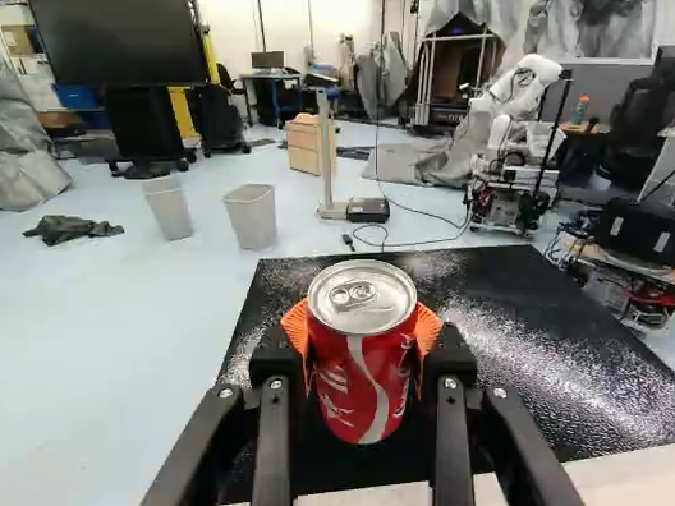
How far off is the spot at (x=464, y=32) from whoever took this picture?
Answer:
4.13 m
Measure how far the spot at (x=444, y=410) and the red drink can located at (x=364, y=386) are from each other.
Answer:
0.06 m
So how far away from us is the red drink can located at (x=364, y=386) in this picture?
Answer:
0.17 m
Along the optical axis, what's the offset from the spot at (x=444, y=410) to the spot at (x=58, y=111)?
Answer:
4.27 m
What is the depth separation between the spot at (x=74, y=353) and the spot at (x=612, y=180), the farther of the two?
Answer:
0.55 m
Say how far the spot at (x=565, y=332) is from the spot at (x=612, y=180).
Answer:
2.46 m
